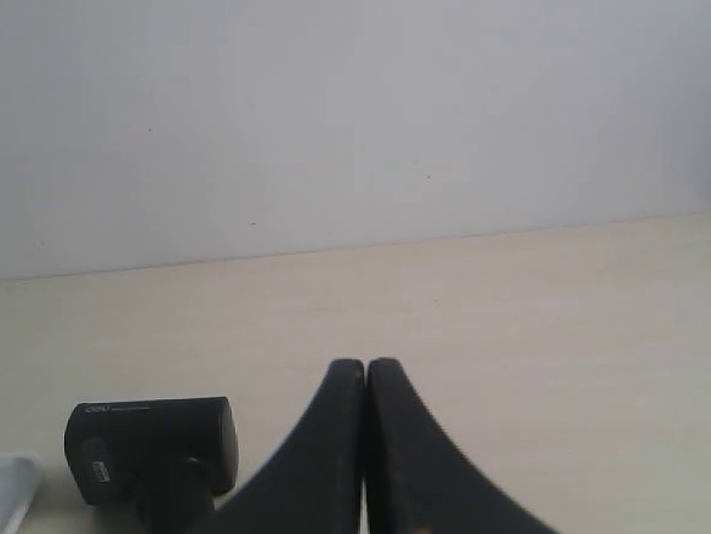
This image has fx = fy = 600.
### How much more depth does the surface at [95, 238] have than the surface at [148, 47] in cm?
10.5 cm

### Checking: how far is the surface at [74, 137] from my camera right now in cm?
61.1 cm

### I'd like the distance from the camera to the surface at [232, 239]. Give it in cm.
67.9 cm

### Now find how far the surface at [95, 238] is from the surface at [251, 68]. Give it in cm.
26.4 cm

